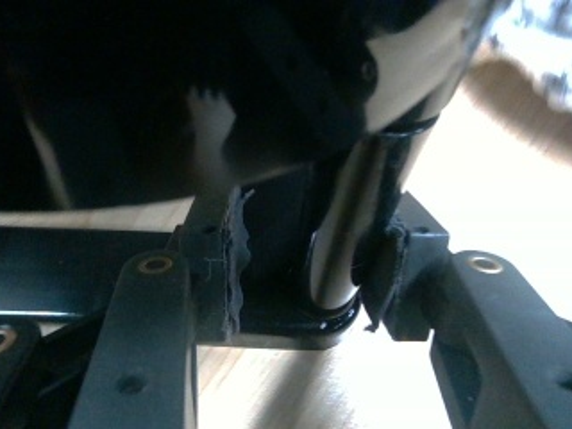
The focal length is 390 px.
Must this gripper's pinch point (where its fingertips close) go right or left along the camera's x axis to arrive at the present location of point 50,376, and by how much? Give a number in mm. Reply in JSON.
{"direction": "left", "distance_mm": 41}

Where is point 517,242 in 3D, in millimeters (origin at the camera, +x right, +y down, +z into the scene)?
(77, 9, 131)

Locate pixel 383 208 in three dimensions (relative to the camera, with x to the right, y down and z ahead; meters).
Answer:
(0.018, -0.001, 0.074)

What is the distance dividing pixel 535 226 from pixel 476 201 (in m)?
0.021

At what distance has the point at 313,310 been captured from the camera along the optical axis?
3.70 inches

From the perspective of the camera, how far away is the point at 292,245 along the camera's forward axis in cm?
8.8

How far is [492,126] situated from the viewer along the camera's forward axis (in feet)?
0.529

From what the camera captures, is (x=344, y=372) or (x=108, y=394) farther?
(x=344, y=372)

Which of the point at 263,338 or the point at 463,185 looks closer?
the point at 263,338

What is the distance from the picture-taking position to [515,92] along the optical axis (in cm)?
17.4

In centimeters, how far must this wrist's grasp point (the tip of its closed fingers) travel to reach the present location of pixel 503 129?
10.3

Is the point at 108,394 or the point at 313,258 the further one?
the point at 313,258

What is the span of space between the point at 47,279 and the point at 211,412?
2.09 inches

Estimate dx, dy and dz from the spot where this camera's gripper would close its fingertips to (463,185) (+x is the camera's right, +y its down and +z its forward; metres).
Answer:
(0.059, -0.013, 0.031)

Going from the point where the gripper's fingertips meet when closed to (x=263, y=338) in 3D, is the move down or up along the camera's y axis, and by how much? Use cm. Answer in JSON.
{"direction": "down", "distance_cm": 2.9}

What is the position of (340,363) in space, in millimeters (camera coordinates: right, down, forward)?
(15, 40, 105)

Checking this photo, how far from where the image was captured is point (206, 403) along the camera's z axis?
0.323ft

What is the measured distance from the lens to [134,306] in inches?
2.39

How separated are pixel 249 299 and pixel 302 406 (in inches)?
1.28

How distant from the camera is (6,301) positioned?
0.091 meters

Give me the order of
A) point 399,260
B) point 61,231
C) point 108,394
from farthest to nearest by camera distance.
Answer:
point 61,231, point 399,260, point 108,394

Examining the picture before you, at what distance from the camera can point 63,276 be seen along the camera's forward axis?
95mm

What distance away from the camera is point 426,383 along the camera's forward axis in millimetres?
105

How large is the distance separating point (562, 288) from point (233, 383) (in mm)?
104

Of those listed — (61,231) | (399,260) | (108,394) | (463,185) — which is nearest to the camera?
(108,394)

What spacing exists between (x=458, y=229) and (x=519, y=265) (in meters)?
0.021

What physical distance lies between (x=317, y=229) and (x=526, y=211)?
9.8 cm
